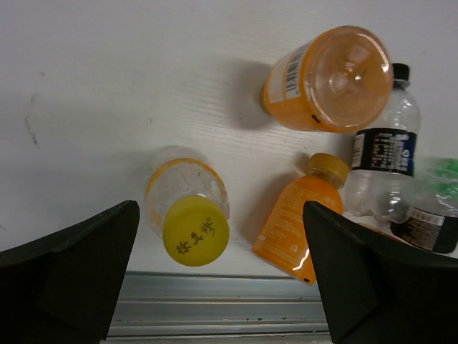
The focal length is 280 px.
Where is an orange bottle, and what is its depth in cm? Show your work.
Position in the image: (331, 85)
Opposite edges: (304, 46), (355, 130)
Size in pixels = sqrt((355 - 304)**2 + (130 - 46)**2) = 98 px
Physical size ~ 5.9 cm
Depth = focal length * physical size / size in pixels = 280 * 5.9 / 98 = 16.9 cm
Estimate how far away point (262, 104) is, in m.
0.271
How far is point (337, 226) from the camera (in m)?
0.104
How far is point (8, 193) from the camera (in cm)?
23.2
